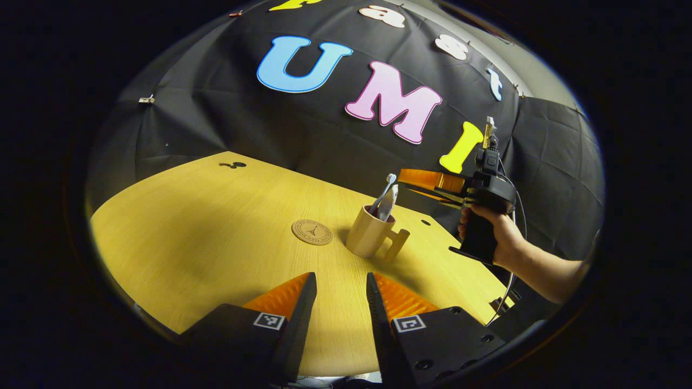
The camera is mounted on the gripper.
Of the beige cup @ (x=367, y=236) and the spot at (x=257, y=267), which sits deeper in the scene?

The beige cup @ (x=367, y=236).

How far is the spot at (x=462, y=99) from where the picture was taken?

54.2 centimetres.

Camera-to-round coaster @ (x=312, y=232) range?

35.5 centimetres.

